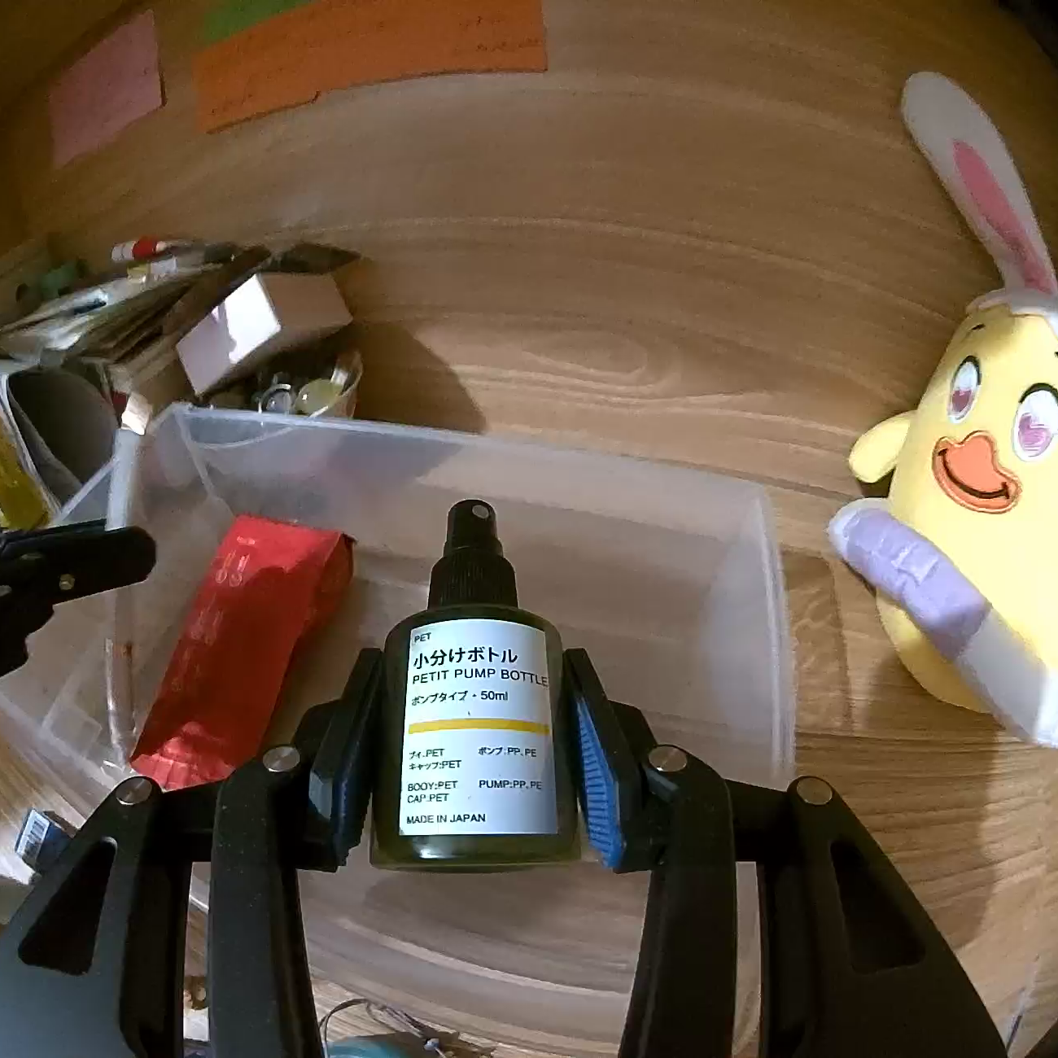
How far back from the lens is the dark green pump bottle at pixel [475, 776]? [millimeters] 78 millimeters.
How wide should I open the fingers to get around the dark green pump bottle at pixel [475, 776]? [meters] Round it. 0.03 meters.
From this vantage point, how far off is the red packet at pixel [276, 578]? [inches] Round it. 8 inches.
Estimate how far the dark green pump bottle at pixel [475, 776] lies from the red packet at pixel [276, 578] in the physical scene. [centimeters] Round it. 14 centimeters.
